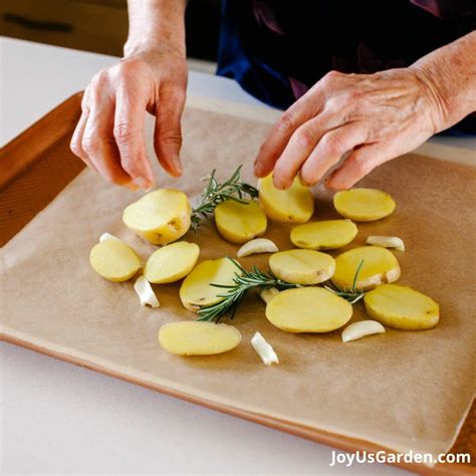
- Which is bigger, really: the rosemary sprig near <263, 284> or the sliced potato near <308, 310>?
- the rosemary sprig
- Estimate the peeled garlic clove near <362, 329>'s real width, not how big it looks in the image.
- around 11 millimetres
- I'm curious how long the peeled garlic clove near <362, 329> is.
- around 28 millimetres
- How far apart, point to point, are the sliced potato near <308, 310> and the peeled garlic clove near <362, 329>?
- around 39 millimetres
